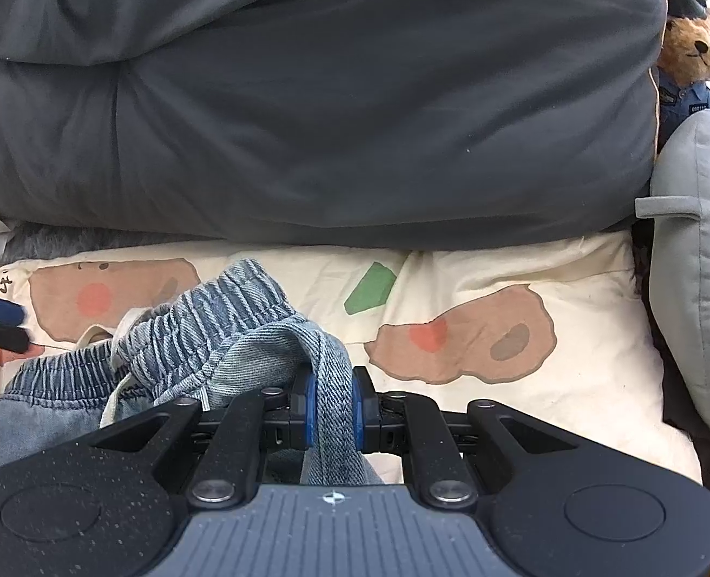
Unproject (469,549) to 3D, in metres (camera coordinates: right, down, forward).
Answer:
(0.017, 0.037, 0.047)

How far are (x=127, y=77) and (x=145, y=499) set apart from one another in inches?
13.01

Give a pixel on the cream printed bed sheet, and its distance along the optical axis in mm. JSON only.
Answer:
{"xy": [492, 280], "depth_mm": 307}

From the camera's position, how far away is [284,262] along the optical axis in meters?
0.36

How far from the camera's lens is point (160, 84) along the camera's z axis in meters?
0.26

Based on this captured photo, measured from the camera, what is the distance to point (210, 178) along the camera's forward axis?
11.93 inches

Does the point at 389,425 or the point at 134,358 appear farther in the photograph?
the point at 134,358

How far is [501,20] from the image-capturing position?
0.668ft

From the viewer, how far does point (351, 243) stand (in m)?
0.35

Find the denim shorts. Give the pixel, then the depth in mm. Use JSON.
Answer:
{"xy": [210, 340], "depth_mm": 145}

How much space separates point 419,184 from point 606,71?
168 millimetres

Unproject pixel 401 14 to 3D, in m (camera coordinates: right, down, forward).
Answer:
(0.032, -0.172, 0.211)

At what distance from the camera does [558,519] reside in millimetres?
49

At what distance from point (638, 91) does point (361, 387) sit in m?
0.30

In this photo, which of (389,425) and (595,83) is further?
(595,83)

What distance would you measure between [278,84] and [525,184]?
188mm

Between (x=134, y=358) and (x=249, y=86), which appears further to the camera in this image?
(x=249, y=86)

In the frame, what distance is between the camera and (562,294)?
0.29 metres

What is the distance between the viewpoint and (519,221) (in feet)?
0.94
